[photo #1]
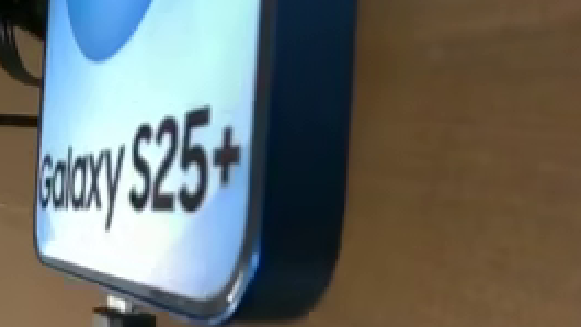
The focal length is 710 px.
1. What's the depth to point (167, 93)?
About 74 millimetres
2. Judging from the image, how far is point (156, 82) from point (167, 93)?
About 3 millimetres
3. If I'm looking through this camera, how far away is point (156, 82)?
About 76 millimetres
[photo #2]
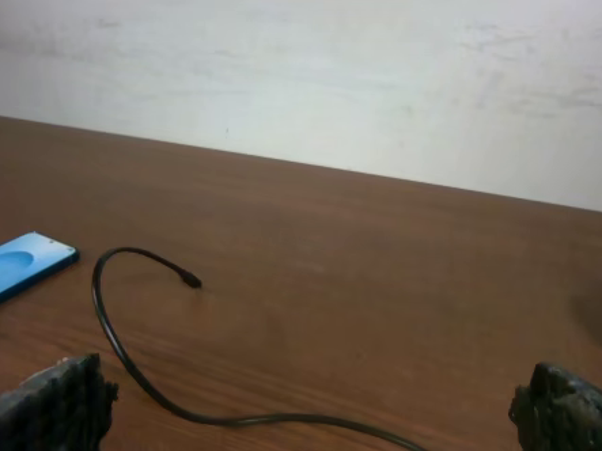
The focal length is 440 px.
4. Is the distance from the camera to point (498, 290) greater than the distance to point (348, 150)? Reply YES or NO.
NO
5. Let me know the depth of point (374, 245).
About 473 millimetres
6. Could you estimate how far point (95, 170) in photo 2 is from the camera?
About 625 millimetres
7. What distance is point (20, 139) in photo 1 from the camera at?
About 848 millimetres
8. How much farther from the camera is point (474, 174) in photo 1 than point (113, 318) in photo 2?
171 millimetres
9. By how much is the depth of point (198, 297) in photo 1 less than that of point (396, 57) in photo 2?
495 millimetres
